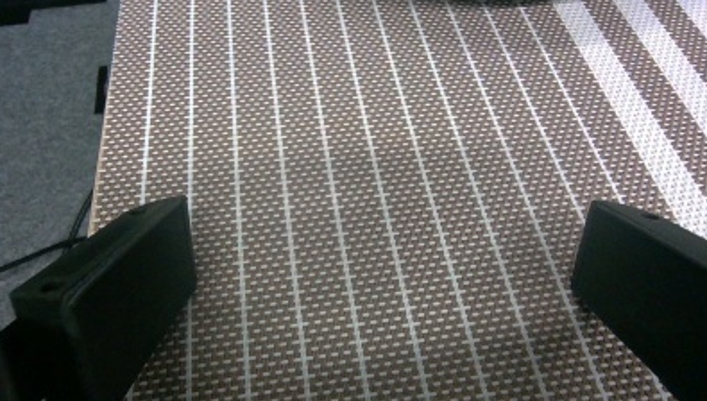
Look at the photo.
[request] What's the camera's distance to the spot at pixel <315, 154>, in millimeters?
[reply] 110 millimetres
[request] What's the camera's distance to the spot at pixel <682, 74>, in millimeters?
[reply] 126 millimetres
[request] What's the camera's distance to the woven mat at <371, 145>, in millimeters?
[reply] 112 millimetres
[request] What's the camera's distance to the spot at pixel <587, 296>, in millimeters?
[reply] 88 millimetres
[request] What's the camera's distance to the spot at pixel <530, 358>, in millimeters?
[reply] 88 millimetres
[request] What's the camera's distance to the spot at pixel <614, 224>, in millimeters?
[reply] 74 millimetres
